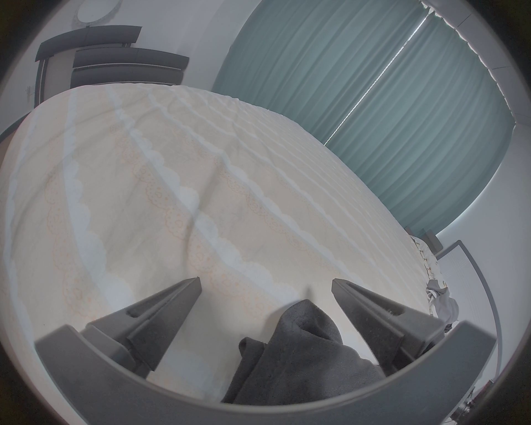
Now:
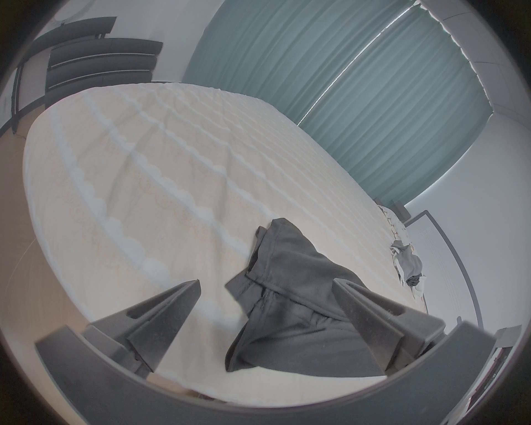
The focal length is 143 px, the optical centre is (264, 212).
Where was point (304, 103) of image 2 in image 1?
[331, 123]
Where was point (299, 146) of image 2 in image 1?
[328, 166]
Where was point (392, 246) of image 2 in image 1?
[429, 289]
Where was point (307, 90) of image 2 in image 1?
[333, 108]
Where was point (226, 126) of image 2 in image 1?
[233, 132]
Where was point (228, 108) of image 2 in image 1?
[244, 116]
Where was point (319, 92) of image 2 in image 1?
[346, 110]
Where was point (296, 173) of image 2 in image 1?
[328, 201]
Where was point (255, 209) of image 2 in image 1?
[250, 282]
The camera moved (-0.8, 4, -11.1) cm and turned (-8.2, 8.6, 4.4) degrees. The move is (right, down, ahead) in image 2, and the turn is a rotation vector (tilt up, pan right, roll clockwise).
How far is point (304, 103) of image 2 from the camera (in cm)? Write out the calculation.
Match in image 1: (331, 123)
Lens distortion: too large to triangulate
Estimated depth ≈ 122.8 cm
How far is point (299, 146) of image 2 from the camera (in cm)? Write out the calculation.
Match in image 1: (328, 166)
Lens distortion: small
Without the rotation = (328, 166) rotated by (8.2, -8.6, -4.4) degrees = (302, 141)
Disparity in y = 141 - 146 = -5 px, too small to triangulate
Estimated depth ≈ 60.5 cm
